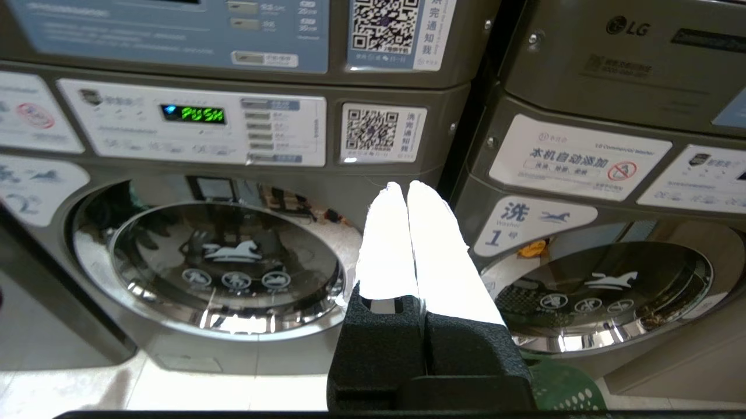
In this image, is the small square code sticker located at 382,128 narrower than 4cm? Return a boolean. False
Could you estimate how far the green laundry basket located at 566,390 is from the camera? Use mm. 993mm from the camera.
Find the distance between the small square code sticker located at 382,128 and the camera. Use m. It's about 0.463m away.
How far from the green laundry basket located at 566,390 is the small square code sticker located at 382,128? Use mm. About 932mm.
